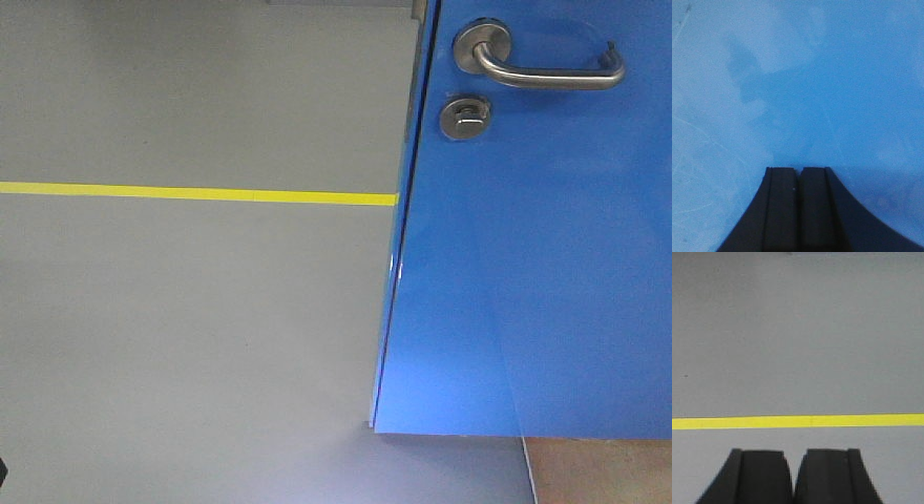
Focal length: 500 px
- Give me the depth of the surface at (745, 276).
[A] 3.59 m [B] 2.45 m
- [B] 2.45 m
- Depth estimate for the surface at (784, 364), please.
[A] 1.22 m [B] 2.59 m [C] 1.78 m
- [C] 1.78 m
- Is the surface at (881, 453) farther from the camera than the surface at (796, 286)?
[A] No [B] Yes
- [A] No
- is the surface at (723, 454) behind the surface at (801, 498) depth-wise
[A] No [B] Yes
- [B] Yes
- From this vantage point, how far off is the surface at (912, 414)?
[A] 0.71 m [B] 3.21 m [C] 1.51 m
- [C] 1.51 m
